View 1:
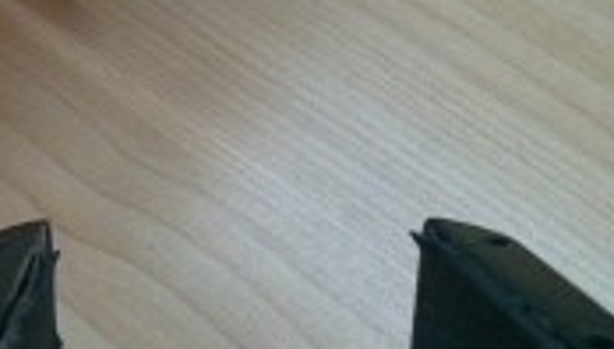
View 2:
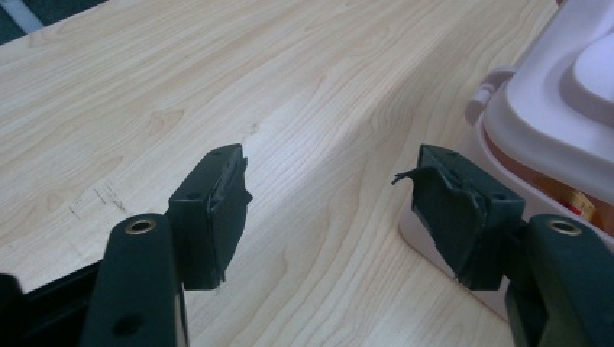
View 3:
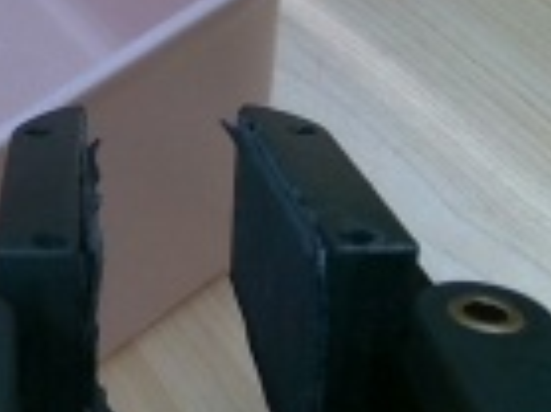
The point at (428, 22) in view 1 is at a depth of 23.1 centimetres.
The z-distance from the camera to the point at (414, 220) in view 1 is 20.2 centimetres.
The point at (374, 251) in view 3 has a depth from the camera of 7.7 centimetres.
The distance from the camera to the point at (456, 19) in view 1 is 23.2 centimetres.
